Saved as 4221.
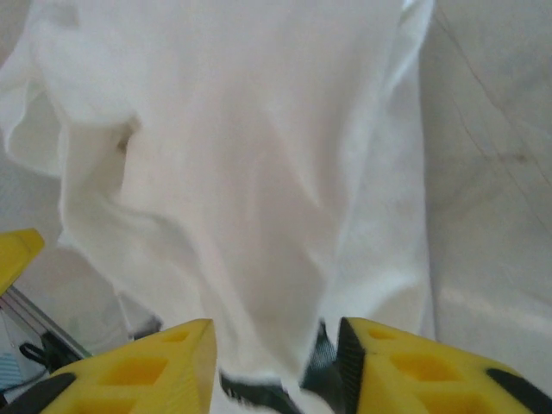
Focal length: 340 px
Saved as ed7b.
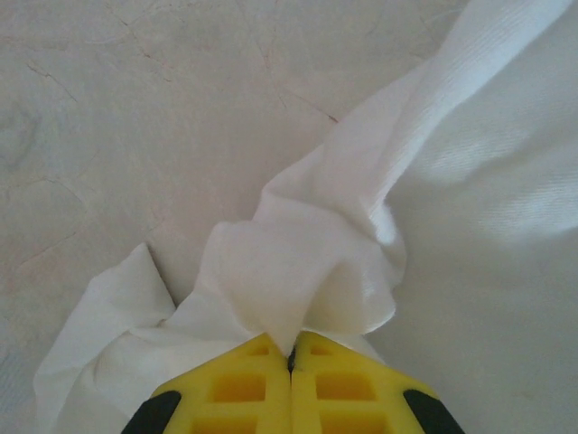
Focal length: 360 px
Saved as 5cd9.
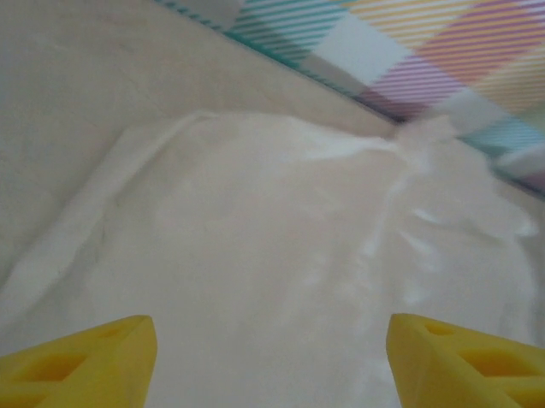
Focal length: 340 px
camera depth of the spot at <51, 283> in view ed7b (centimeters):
24
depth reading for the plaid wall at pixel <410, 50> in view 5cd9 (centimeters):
35
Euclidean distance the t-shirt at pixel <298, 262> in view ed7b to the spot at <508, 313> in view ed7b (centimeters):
6
